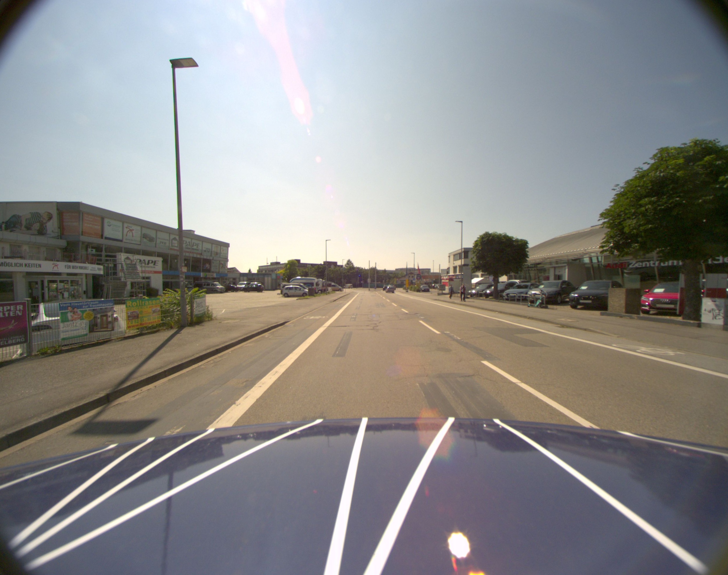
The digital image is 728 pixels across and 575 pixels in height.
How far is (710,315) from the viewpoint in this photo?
27.4 feet

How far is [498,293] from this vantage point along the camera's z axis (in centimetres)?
2405

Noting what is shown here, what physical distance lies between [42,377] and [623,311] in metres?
18.6

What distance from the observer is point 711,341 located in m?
7.46

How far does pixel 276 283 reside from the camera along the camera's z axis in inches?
2749

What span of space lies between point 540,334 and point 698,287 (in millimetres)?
7949

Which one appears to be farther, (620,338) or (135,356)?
(620,338)

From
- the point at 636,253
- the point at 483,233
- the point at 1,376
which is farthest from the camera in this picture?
the point at 483,233

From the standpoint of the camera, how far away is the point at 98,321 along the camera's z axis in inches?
253

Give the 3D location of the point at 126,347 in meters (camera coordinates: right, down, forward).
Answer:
(-6.14, 1.47, 6.57)

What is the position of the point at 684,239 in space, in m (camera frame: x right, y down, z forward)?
(11.41, -1.83, 9.13)

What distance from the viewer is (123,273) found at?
104ft

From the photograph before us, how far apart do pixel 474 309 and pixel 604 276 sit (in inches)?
579

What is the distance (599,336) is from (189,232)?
54210 mm

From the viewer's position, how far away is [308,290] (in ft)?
120

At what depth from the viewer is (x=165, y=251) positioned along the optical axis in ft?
130

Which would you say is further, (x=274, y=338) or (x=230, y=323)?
(x=230, y=323)

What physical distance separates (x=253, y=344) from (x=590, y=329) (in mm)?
12312

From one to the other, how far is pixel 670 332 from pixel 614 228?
4.58 metres

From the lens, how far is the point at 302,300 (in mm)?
27654

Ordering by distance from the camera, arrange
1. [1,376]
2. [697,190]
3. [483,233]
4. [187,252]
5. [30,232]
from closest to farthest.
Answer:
[1,376] < [697,190] < [483,233] < [30,232] < [187,252]

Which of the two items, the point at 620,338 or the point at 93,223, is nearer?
the point at 620,338

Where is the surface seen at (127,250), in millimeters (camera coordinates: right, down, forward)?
(-35529, -5911, 38147)
